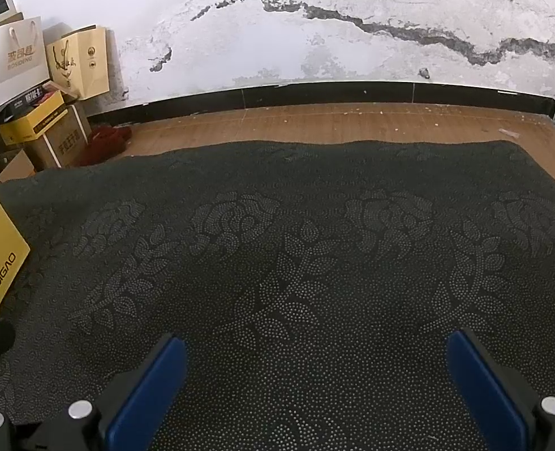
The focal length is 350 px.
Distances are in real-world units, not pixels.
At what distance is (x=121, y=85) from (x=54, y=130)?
0.460m

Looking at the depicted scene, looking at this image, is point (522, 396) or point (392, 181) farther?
point (392, 181)

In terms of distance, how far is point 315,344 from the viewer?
0.246 metres

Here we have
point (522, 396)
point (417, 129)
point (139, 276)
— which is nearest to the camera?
point (522, 396)

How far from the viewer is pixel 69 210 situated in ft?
1.400

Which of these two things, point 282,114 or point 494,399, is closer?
point 494,399

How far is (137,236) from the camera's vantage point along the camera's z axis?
0.365 meters

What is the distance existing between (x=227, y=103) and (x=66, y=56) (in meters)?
0.863

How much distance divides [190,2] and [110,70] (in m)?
0.549

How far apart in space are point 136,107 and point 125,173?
138.0cm

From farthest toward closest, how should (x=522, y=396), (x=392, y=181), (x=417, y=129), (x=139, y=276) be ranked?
(x=417, y=129), (x=392, y=181), (x=139, y=276), (x=522, y=396)

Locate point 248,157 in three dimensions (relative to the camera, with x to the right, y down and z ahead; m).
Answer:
(-0.038, -0.088, 0.445)

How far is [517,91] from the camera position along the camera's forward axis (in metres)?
1.307

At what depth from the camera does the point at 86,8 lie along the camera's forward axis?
4.089 feet

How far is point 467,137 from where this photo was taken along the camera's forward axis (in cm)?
122.9

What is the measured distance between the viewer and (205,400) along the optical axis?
22.4cm

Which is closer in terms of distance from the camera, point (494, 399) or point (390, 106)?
point (494, 399)

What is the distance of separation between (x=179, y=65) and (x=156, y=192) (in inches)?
51.93

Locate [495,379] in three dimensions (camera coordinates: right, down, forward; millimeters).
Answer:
(58, 42, 73)

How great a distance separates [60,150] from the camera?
1.318 m

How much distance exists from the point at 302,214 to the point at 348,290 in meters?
0.104

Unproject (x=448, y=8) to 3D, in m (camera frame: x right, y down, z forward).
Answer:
(0.700, -0.955, 1.139)

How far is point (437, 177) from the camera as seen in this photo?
369 mm
